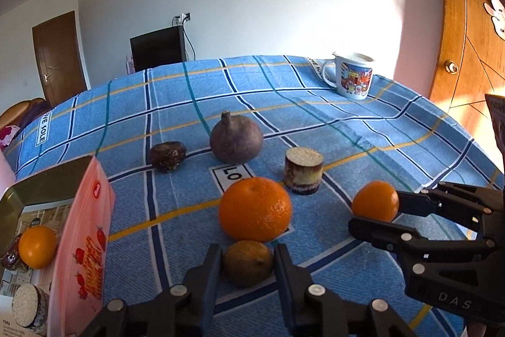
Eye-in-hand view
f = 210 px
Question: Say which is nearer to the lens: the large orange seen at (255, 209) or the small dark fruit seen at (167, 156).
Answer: The large orange

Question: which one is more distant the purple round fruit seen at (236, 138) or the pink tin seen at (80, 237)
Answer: The purple round fruit

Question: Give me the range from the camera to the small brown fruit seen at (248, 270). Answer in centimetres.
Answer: Roughly 10.9 centimetres

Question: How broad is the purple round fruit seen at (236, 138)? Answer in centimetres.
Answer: Roughly 4.9 centimetres

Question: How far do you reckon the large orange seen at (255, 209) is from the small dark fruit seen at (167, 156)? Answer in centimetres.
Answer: Roughly 11.0 centimetres

